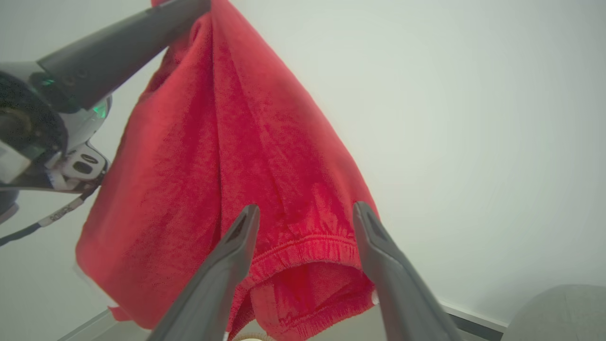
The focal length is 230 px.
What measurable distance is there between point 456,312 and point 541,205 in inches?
14.43

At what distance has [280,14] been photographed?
613 mm

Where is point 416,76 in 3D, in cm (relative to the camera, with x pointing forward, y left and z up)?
(49.5, -25.0, 24.3)

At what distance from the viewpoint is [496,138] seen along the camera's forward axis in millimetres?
454

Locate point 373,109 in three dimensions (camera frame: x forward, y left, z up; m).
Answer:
(0.571, -0.179, 0.196)

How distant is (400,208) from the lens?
0.62 meters

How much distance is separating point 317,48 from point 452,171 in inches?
17.65

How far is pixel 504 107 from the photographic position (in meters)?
0.43

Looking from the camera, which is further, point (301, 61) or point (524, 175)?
point (301, 61)

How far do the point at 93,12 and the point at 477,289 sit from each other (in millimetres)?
1192

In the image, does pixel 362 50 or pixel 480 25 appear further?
pixel 362 50

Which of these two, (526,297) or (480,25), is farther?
(526,297)

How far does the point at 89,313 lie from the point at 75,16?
2.607 feet

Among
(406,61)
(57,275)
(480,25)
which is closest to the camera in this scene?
(480,25)

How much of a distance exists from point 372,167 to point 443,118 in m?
0.20

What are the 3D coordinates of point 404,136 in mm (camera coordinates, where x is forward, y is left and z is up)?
(553, -246, 126)

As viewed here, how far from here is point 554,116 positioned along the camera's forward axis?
1.288 ft

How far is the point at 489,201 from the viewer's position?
49.8cm

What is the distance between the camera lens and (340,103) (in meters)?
0.61

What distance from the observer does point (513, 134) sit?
1.430 ft

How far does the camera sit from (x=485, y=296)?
571 mm

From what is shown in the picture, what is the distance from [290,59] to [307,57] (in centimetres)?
5.5

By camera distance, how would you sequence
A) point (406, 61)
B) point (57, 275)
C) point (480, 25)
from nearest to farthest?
point (480, 25) → point (406, 61) → point (57, 275)
